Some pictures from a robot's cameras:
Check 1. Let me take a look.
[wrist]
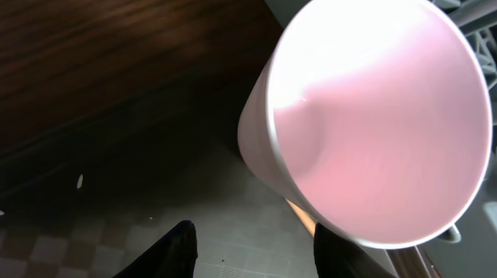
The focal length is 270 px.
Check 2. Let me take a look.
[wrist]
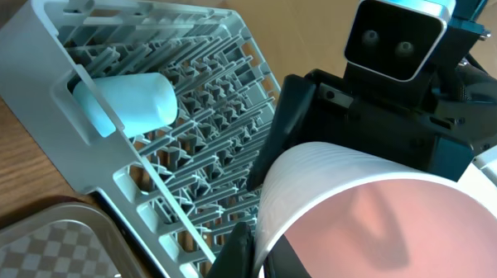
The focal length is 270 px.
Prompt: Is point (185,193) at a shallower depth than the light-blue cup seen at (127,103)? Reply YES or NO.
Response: NO

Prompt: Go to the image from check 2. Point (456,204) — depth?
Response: It's 89 mm away.

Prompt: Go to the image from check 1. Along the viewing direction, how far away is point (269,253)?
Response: Maybe 148 mm.

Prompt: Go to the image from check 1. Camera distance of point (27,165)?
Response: Somewhere near 124 mm.

